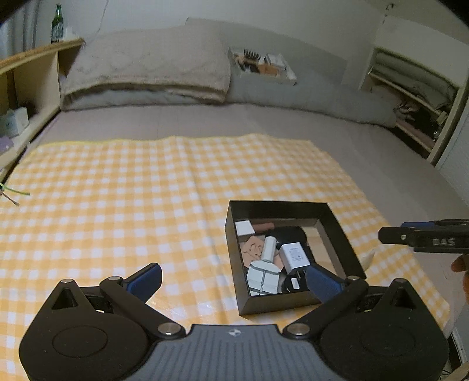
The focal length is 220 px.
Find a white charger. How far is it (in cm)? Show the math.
Location: (294, 256)
Endpoints: (281, 261), (304, 251)
Size in the image = √((304 - 281)² + (261 - 251)²) = 25 px
Physical size ≈ 4.0 cm
Distance from the camera = focal length · physical size / size in the image = 220 · 4.0 / 25 = 35.2 cm
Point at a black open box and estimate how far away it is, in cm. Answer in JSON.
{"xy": [336, 229], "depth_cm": 36.6}
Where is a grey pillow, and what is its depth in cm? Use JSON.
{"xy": [146, 64], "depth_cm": 65.0}
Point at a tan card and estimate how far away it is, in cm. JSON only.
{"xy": [253, 249], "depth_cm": 35.3}
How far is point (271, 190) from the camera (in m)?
0.500
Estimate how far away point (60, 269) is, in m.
0.255
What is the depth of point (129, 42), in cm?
60.5
